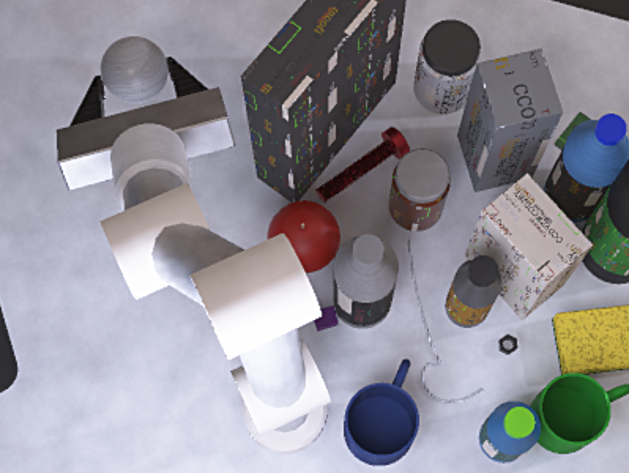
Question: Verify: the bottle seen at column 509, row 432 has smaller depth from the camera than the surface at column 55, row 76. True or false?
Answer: True.

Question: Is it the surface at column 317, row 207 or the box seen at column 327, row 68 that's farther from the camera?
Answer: The surface at column 317, row 207.

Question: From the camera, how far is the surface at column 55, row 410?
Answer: 1.37 m.

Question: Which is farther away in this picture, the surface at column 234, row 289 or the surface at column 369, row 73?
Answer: The surface at column 369, row 73.

